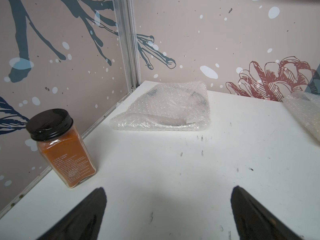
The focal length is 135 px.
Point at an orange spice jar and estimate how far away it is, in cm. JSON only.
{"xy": [60, 145], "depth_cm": 16.4}
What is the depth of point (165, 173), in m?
0.228
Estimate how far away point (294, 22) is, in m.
0.332
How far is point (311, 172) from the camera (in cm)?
22.9
